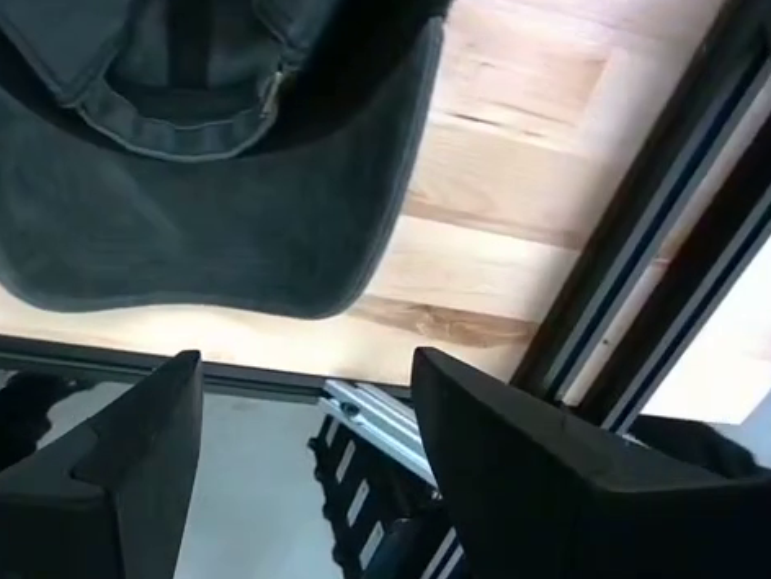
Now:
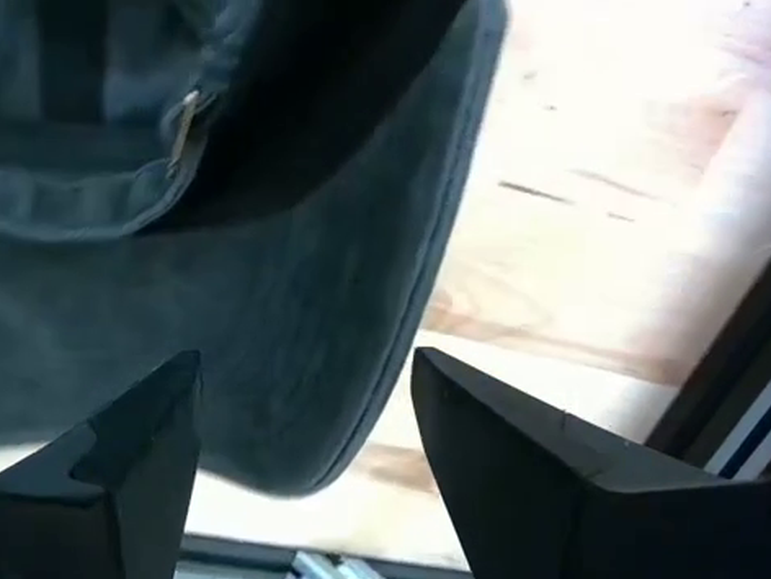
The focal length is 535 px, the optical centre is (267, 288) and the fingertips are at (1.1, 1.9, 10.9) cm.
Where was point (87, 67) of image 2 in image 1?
[199, 56]
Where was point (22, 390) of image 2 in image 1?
[155, 265]
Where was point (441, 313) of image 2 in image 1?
[420, 204]
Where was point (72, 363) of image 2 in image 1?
[188, 245]
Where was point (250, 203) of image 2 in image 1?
[302, 133]
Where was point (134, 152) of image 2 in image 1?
[232, 105]
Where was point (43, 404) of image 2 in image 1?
[168, 275]
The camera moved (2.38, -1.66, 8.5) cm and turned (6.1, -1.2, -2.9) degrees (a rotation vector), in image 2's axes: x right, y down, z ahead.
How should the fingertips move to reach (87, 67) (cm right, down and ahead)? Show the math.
In image 1: (199, 56)
Lens distortion: small
Corrected for the turn = (199, 56) rotated by (-6.1, 1.2, 2.9) degrees = (223, 119)
Parallax in x = 223 - 87 = 136 px
Pixels from centre = 223 - 267 = -44 px
Depth = (focal length * move right - pixels from centre * move ahead) / parallax = (535 * 2.38 - (-44) * 8.5) / 136 = (1273.3 - (-374)) / 136 = 1647.3 / 136 = 12.1 cm
Right of the camera = (x - centre x) * depth / focal length = (87 - 267) * 12.1 / 535 = -4.1 cm
Down from the camera = (y - centre y) * depth / focal length = (67 - 288) * 12.1 / 535 = -5.0 cm
From the fingertips = (right, down, depth) - fingertips = (-4.1, -5.0, 12.1) - (1.1, 1.9, 10.9) = (-5.2, -6.9, 1.2) cm
Between the fingers? no
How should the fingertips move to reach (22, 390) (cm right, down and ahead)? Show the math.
In image 1: (155, 265)
Lens distortion: small
Corrected for the turn = (155, 265) rotated by (-6.1, 1.2, 2.9) degrees = (166, 317)
Parallax in x = 166 - 22 = 144 px
Pixels from centre = 166 - 267 = -101 px
Depth = (focal length * move right - pixels from centre * move ahead) / parallax = (535 * 2.38 - (-101) * 8.5) / 144 = (1273.3 - (-858.5)) / 144 = 2131.8 / 144 = 14.8 cm
Right of the camera = (x - centre x) * depth / focal length = (22 - 267) * 14.8 / 535 = -6.8 cm
Down from the camera = (y - centre y) * depth / focal length = (390 - 288) * 14.8 / 535 = 2.8 cm
From the fingertips = (right, down, depth) - fingertips = (-6.8, 2.8, 14.8) - (1.1, 1.9, 10.9) = (-7.9, 0.9, 3.9) cm
Between the fingers? no
